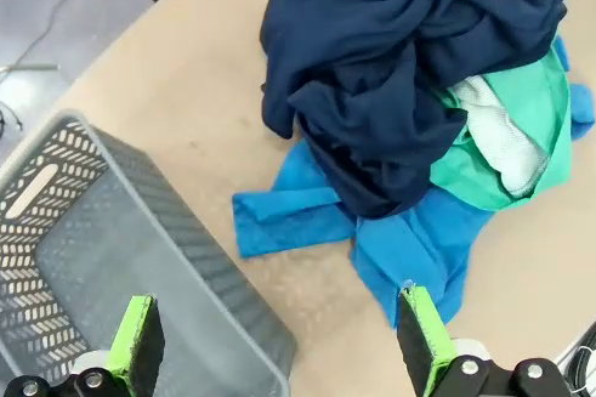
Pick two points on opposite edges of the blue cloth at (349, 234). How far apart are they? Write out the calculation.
Actual span: about 22.9 cm
Edge pixels: (234, 194), (465, 274)
Span in pixels = sqrt((465 - 234)^2 + (274 - 194)^2) = 244 px
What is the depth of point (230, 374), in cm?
41.8
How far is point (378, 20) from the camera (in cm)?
27.5
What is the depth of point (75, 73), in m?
1.45
